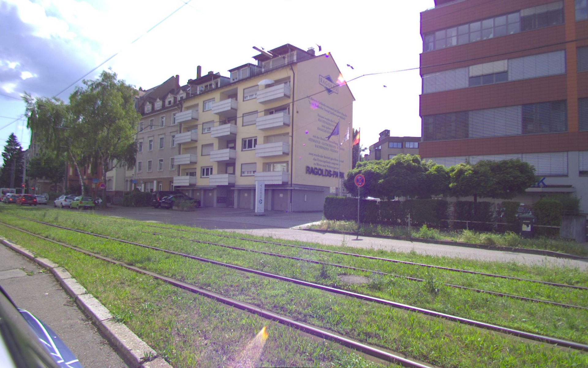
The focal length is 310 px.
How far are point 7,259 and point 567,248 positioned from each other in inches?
639

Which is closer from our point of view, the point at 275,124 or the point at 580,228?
the point at 580,228

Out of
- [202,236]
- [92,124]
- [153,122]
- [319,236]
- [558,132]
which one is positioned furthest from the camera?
[153,122]

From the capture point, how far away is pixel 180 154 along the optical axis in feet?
140

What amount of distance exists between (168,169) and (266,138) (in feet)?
62.3

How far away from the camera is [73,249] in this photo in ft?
24.4

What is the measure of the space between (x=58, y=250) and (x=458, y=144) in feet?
103

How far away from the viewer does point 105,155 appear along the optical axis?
1403 inches

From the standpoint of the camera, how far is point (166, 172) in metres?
44.6

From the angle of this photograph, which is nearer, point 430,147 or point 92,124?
point 430,147

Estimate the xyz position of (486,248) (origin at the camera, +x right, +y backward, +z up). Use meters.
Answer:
(7.38, -11.43, -2.39)

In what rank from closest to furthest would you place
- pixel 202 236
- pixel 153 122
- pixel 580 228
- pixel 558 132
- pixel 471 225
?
pixel 202 236 → pixel 471 225 → pixel 580 228 → pixel 558 132 → pixel 153 122

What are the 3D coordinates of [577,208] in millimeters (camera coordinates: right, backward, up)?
(20375, -21596, -1721)

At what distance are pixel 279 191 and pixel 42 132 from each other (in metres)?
28.6

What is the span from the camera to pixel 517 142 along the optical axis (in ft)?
88.1

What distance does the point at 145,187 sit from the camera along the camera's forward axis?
159 ft

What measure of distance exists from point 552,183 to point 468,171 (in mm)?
16696

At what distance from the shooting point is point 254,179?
33352 millimetres

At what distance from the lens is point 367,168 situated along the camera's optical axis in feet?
58.8

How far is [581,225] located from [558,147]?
7.69 m

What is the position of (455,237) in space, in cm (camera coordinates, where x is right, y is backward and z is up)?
(722, -1326, -231)

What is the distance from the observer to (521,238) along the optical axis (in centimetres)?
1127

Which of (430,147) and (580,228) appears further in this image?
(430,147)
